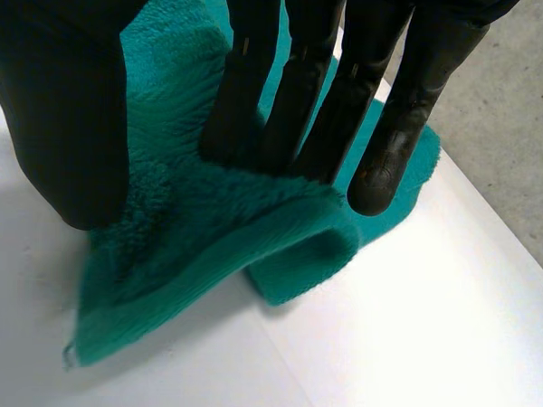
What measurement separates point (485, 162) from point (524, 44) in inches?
6.52

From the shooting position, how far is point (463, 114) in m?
0.552

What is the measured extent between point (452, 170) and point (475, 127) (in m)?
0.085

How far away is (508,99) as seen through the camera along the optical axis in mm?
518

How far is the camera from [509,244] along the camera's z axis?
1.526 ft

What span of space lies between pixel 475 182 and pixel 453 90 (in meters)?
0.145

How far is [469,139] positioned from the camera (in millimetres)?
555

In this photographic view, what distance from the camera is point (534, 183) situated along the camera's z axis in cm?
52.2

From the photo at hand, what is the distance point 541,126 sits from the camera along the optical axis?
505 mm

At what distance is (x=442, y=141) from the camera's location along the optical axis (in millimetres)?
575

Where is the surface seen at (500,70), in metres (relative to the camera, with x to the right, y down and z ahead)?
(0.328, -0.190, 0.516)

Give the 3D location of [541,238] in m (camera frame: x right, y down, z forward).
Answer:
(0.397, 0.051, 0.531)

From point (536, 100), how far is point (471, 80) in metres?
0.089

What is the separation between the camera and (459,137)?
56.2 centimetres

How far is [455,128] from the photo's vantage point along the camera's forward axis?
0.562 meters

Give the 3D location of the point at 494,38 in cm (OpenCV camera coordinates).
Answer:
(31.7, -23.5, 51.2)
